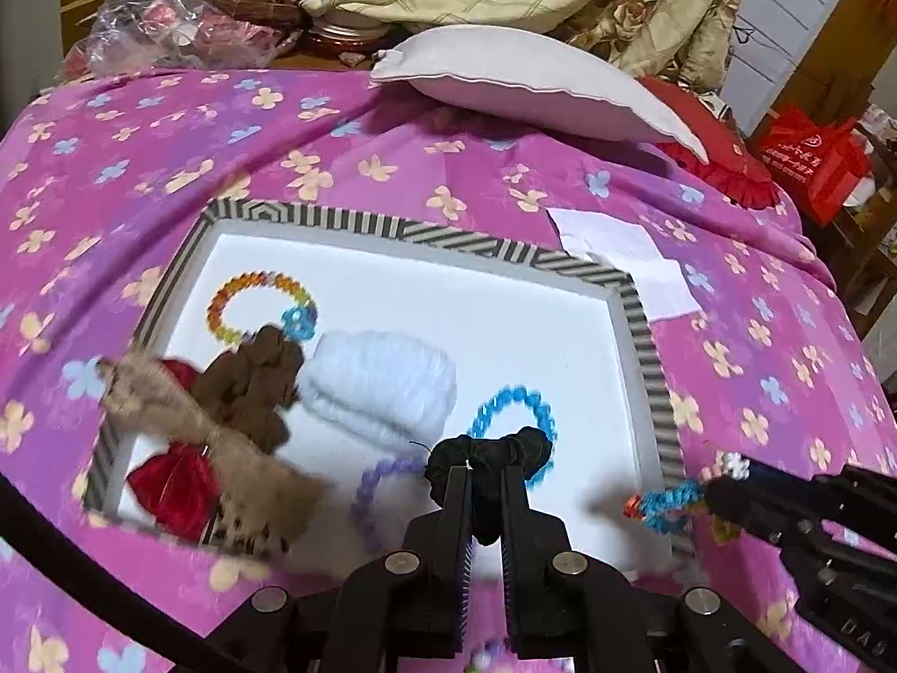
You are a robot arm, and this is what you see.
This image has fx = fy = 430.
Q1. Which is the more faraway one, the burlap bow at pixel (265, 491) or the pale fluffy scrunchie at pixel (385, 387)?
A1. the pale fluffy scrunchie

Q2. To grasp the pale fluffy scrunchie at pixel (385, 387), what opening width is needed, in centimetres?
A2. 7.9 cm

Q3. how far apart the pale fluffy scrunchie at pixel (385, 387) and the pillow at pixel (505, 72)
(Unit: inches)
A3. 13.9 in

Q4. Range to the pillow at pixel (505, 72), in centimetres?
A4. 36.3 cm

